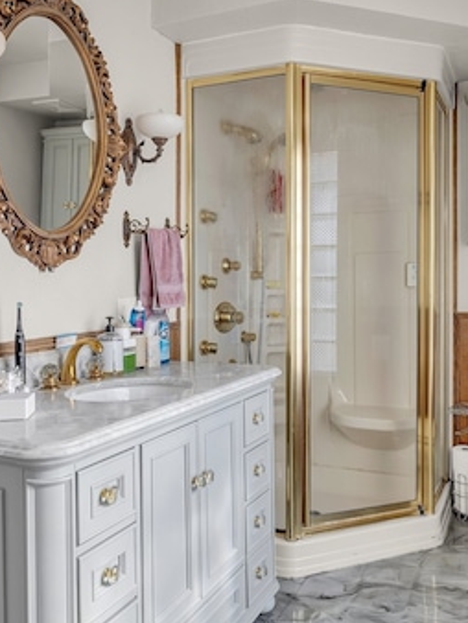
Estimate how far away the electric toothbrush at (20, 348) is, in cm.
181.9
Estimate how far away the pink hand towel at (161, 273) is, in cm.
256.2
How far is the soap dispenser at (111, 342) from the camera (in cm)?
222.5
